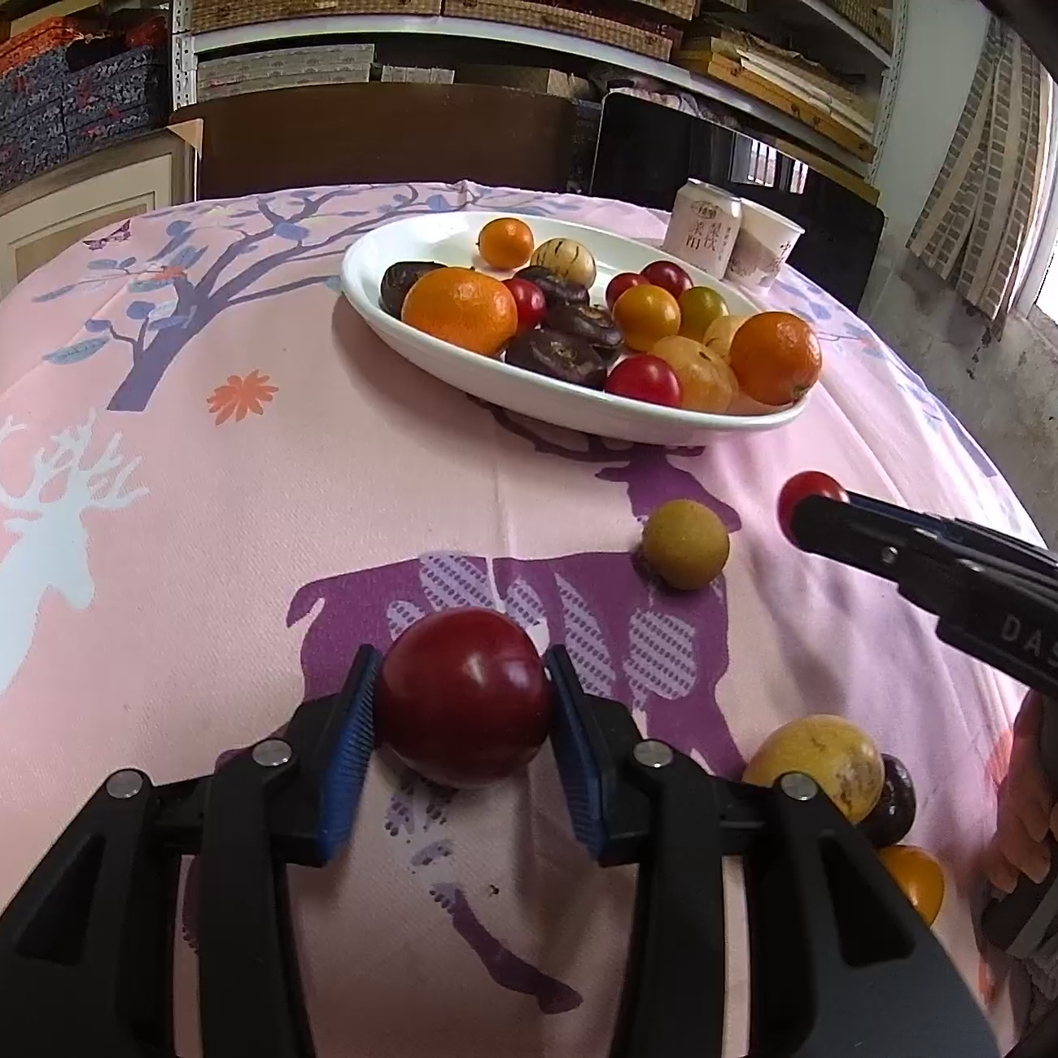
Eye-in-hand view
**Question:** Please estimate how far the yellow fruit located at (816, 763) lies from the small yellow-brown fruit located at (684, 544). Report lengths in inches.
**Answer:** 3.1 in

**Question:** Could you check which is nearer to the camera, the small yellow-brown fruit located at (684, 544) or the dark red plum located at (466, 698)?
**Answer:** The dark red plum

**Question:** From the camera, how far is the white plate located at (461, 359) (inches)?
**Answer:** 6.3 in

